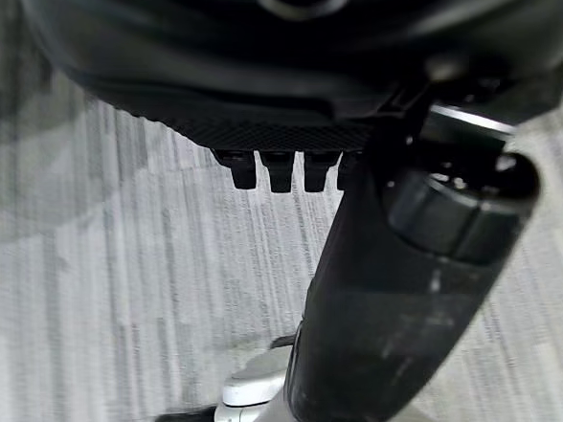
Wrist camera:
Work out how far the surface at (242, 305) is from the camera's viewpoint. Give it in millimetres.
About 588 mm
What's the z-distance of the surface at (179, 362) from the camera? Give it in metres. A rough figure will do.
About 0.57 m
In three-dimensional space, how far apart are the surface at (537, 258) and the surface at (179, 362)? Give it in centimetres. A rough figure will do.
About 77 cm
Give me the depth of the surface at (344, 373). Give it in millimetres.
About 69 mm
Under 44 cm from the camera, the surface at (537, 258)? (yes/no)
No
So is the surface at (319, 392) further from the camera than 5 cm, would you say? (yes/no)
Yes
